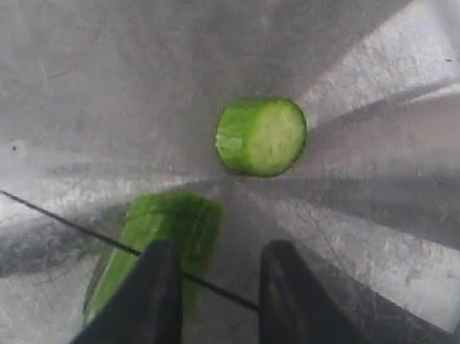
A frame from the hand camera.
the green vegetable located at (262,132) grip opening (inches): 1.0
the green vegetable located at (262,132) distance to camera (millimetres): 176
